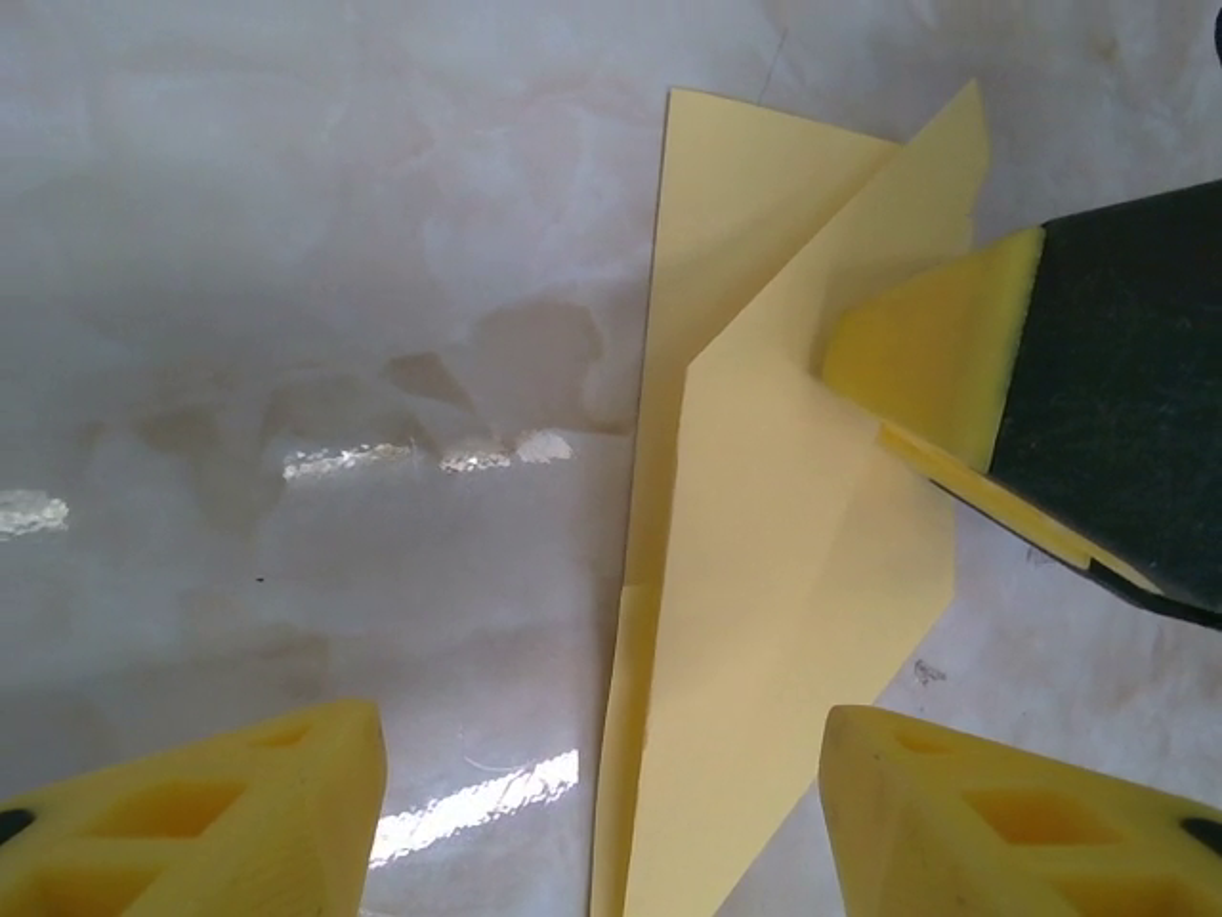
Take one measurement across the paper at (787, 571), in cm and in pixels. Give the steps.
Real size: about 15.9 cm
Opposite edges: (759, 850), (833, 128)
Apparent size = sqrt((833 - 759)^2 + (850 - 128)^2) = 726 px
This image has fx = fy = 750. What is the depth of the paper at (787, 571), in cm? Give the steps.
Depth = focal length * real size / apparent size = 750 * 15.9 / 726 = 16.4 cm
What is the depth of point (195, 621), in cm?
10.8
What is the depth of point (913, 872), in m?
0.069
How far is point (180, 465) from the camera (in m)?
0.107
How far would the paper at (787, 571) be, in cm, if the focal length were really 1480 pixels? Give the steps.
Depth = focal length * real size / apparent size = 1480 * 15.9 / 726 = 32.4 cm
